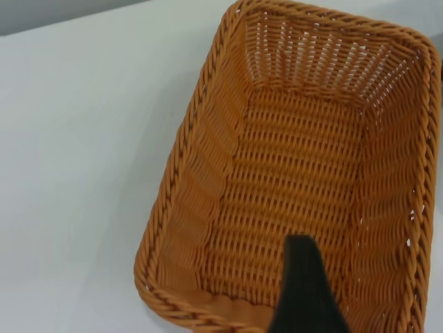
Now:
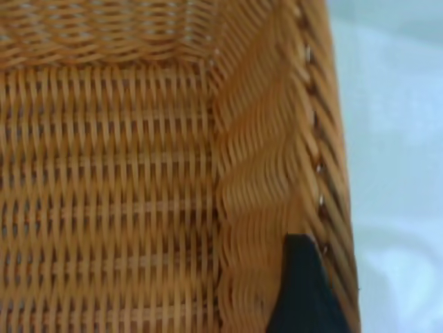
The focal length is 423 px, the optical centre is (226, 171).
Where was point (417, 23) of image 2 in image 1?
out of view
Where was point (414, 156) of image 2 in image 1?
out of view
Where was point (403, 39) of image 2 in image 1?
out of view
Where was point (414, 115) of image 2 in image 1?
out of view
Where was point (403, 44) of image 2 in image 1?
out of view
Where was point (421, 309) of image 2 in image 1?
out of view
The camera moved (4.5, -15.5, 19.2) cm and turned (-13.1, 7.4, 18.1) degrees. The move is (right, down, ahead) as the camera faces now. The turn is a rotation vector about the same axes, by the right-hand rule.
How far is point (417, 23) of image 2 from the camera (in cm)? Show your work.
In image 1: out of view, so can't triangulate
Depth ≈ 31.4 cm
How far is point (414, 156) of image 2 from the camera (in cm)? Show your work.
In image 1: out of view, so can't triangulate
Depth ≈ 29.9 cm
